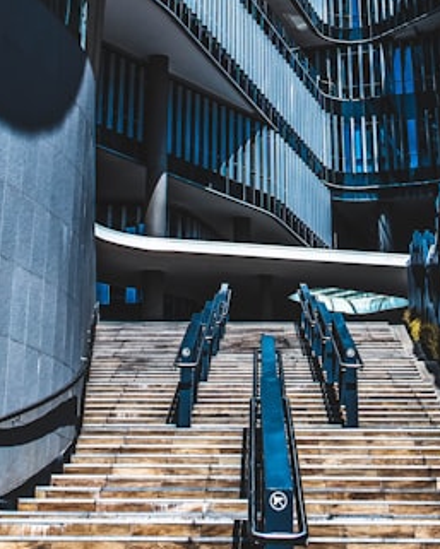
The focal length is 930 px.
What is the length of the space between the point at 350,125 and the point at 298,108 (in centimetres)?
580

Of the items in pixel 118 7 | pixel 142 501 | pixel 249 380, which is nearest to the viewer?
pixel 142 501

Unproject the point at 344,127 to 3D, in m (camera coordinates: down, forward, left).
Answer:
(-7.36, 45.90, -6.25)

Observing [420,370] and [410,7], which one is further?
[410,7]

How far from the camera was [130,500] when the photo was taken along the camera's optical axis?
337 inches

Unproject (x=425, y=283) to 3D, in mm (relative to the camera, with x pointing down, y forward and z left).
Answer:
(188, 20547, -4559)

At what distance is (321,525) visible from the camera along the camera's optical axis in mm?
7446

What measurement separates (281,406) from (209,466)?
2.42 meters

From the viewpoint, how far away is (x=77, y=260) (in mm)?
12365

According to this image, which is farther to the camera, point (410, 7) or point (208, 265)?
point (410, 7)

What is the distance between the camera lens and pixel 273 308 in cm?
3347

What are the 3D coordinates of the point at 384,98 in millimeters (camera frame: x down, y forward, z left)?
(-8860, 45891, -8266)

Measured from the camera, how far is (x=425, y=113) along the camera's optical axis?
4465 cm

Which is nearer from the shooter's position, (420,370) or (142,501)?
(142,501)

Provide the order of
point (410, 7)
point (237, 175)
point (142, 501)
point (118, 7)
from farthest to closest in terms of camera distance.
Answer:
point (410, 7), point (237, 175), point (118, 7), point (142, 501)

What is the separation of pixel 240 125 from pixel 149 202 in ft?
23.1

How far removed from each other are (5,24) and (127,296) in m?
23.1

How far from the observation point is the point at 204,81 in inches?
1320

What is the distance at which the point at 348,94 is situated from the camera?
153ft

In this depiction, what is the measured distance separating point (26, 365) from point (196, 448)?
79.9 inches

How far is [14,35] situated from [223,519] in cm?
572

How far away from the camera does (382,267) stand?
31459mm

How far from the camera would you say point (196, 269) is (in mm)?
30980
